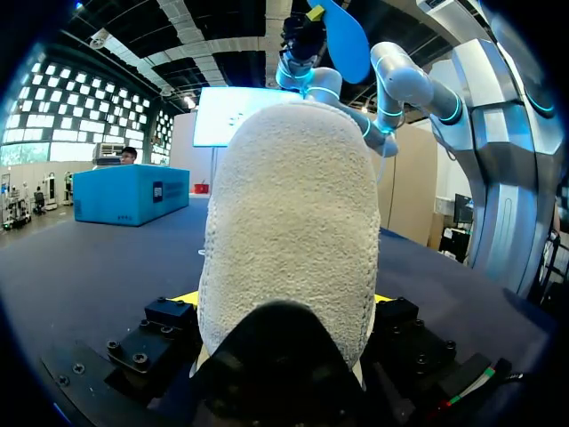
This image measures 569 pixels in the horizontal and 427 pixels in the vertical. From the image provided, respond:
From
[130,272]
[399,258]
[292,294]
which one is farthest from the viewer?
[399,258]

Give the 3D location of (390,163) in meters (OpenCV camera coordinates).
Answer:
(1.427, -0.723, 2.123)

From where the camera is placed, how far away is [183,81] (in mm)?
3961

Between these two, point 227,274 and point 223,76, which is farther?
point 223,76

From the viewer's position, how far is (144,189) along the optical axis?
353 millimetres

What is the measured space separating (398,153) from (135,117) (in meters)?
7.003

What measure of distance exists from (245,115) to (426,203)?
2702 mm

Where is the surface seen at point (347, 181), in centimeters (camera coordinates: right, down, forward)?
(2.6, -1.5, 7.1)

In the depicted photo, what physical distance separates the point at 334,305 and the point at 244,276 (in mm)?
34

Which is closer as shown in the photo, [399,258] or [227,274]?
[227,274]

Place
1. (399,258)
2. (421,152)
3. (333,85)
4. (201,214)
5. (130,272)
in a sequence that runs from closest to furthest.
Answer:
(130,272) → (399,258) → (333,85) → (201,214) → (421,152)

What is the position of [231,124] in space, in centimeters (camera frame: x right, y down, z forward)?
(-48.5, -88.7, 157.7)

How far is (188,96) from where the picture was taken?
4594 millimetres

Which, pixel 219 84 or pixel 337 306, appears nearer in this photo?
pixel 337 306

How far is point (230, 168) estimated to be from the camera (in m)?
0.073

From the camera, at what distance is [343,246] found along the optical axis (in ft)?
0.211

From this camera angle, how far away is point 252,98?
1547mm

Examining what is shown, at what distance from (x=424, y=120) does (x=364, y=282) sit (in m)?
4.341

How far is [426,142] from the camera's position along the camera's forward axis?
2.026 meters

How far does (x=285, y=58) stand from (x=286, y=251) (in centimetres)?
51.4

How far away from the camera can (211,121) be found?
152.4 cm

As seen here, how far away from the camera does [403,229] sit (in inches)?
90.91
